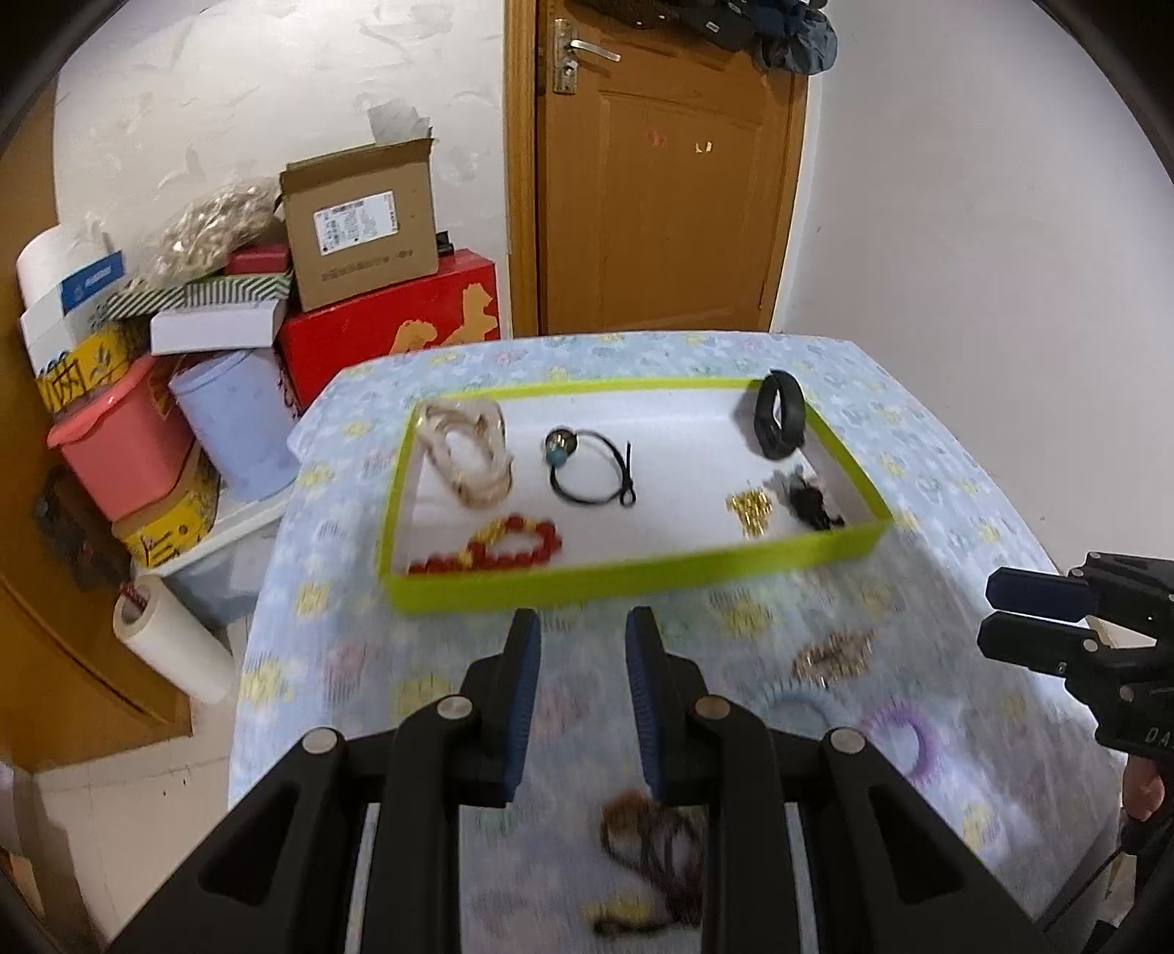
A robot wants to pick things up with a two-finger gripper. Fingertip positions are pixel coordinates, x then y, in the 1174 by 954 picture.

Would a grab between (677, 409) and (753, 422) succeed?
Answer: No

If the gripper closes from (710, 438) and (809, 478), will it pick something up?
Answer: No

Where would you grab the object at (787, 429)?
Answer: [[732, 404], [820, 440]]

